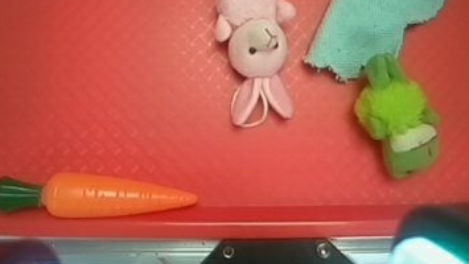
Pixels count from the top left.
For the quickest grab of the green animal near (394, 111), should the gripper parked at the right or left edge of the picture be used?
Right.
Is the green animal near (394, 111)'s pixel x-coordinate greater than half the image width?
Yes.
